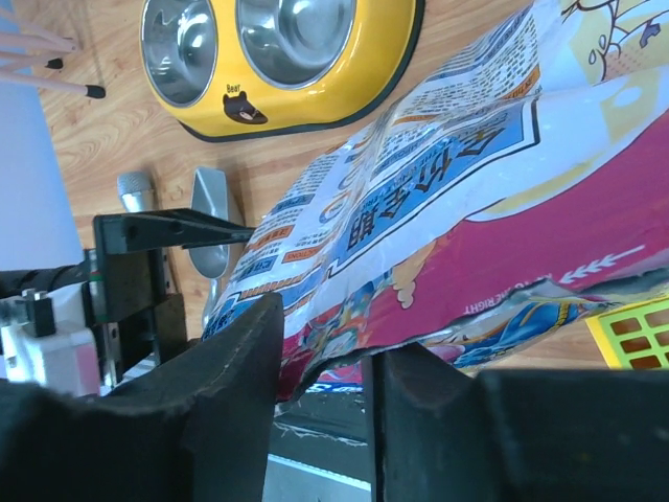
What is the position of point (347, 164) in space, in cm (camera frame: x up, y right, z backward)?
(5.6, 0.9, -29.1)

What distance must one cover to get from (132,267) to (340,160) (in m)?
0.147

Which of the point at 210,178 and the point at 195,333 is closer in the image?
the point at 210,178

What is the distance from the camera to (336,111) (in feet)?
1.393

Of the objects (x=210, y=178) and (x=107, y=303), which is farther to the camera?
(x=210, y=178)

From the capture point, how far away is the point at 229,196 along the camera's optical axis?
1.738ft

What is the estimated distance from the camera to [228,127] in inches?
20.06

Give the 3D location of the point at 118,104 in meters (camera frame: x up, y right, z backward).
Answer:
(0.221, -0.324, -0.673)

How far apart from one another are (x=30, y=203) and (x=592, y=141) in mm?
949

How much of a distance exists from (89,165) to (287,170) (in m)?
0.461

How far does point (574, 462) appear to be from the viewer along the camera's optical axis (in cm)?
3.0

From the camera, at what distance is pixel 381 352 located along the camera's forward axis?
0.317 ft

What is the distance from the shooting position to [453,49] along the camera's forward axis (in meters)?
0.364

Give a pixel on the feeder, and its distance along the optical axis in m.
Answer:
(379,63), 0.384 m

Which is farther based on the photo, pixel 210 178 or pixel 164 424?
pixel 210 178

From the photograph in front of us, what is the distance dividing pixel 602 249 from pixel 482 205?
0.029m

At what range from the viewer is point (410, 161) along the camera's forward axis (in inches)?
6.00

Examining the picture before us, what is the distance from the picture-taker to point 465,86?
22.3cm
